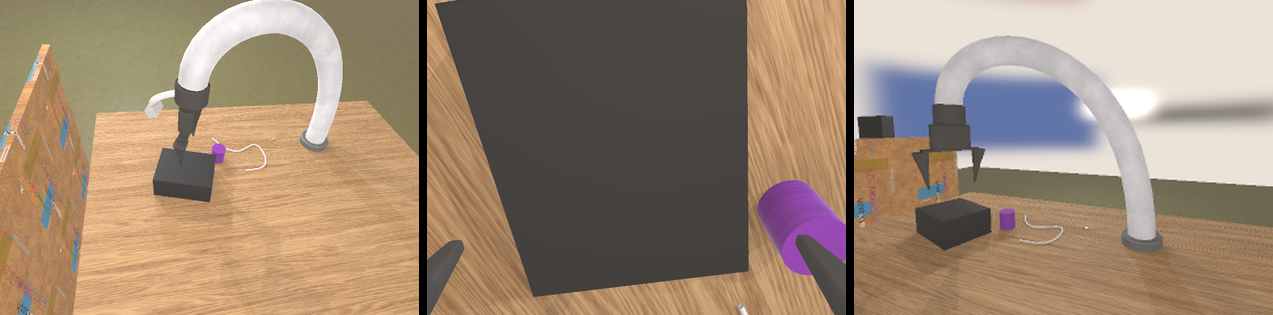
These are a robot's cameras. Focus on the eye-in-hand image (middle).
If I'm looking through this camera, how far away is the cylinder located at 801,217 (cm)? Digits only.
22
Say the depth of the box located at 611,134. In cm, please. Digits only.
16
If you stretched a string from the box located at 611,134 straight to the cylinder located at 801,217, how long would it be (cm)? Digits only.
13
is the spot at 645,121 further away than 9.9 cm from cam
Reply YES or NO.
YES
